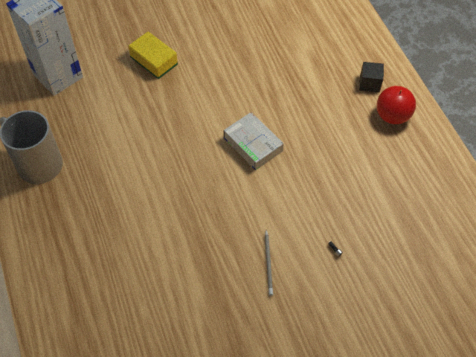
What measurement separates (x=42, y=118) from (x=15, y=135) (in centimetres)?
7.2

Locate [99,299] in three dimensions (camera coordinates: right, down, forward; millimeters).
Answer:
(-231, 201, 1139)

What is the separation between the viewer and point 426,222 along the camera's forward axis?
121.7 centimetres

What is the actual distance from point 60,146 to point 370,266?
2.018ft

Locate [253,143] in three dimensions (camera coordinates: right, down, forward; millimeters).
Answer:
(30, -66, 1271)

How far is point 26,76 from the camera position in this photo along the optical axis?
1386 millimetres

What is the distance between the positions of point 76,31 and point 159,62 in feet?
0.735

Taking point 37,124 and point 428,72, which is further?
point 428,72

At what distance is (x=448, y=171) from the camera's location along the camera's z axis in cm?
127.4

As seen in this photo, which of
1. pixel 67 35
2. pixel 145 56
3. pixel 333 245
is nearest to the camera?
pixel 333 245

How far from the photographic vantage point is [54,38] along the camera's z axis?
125.6cm

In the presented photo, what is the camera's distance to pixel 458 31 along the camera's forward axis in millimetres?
2384

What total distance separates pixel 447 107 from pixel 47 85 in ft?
4.470

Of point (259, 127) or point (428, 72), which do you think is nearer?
point (259, 127)

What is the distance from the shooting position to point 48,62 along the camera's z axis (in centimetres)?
128.6

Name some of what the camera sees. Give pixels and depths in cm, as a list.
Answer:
- pen (268, 264): 116.6 cm
- box (46, 42): 124.8 cm

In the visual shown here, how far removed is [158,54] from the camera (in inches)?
53.94

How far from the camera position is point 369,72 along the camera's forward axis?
1.344m
